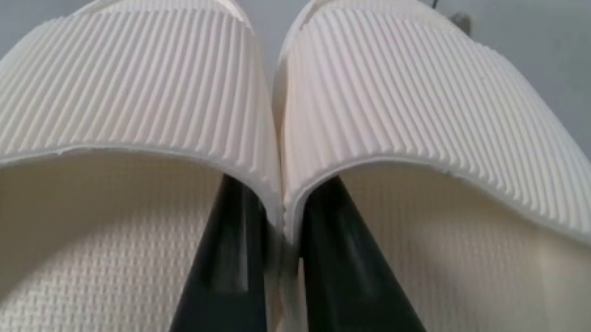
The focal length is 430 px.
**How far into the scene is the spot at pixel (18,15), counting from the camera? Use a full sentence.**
The distance from the camera to the spot at pixel (18,15) is 134.9 cm.

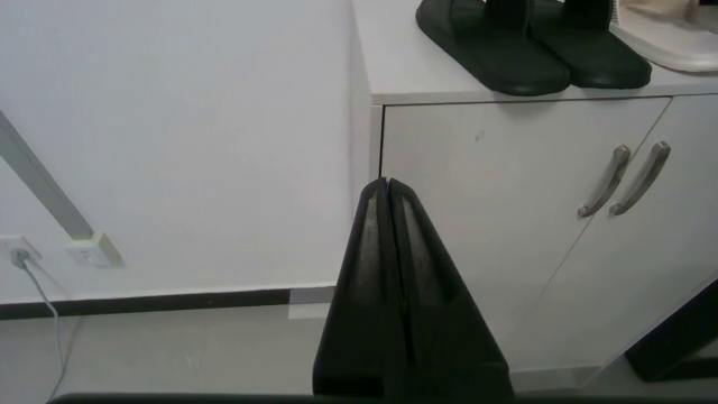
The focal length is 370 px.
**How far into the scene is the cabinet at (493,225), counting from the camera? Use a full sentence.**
The distance from the camera to the cabinet at (493,225) is 43.5 cm.

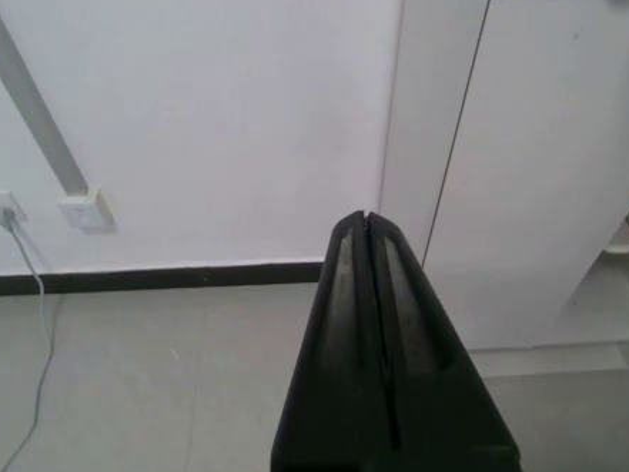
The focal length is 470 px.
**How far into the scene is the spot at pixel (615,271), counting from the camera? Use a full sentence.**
The distance from the camera to the spot at pixel (615,271) is 103.3 cm.

